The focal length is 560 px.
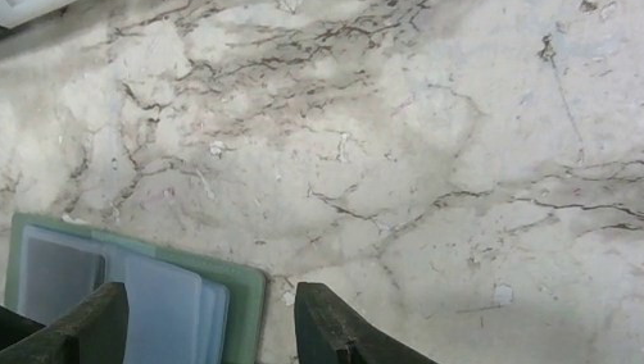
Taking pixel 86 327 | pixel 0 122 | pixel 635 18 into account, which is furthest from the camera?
pixel 0 122

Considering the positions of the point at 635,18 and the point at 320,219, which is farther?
the point at 320,219

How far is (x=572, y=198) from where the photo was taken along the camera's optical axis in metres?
0.20

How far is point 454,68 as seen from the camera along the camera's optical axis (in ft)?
0.69

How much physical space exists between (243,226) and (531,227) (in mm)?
113

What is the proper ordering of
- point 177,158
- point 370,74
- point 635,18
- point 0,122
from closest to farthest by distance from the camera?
point 635,18 < point 370,74 < point 177,158 < point 0,122

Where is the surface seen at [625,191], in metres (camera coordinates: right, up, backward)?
(0.095, -0.004, -0.193)

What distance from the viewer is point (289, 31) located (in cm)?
23.5

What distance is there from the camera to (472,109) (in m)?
0.21

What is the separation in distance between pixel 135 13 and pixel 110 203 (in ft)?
0.31

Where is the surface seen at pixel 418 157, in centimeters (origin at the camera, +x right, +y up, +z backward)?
(3.5, 0.9, -21.6)

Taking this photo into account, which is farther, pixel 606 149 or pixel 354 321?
pixel 606 149

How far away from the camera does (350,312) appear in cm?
12.0

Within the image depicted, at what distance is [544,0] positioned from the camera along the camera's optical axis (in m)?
0.20

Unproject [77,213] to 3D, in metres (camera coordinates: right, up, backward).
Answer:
(-0.129, -0.016, -0.279)

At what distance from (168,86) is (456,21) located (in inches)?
5.02

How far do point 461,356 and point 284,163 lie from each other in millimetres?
102

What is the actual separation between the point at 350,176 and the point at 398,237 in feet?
0.10

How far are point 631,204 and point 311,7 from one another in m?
0.14

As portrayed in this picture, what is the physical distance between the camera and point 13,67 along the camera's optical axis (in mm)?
296

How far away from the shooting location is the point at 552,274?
0.20 m

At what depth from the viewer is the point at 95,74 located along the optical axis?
27.4 centimetres

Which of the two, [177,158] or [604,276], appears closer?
[604,276]
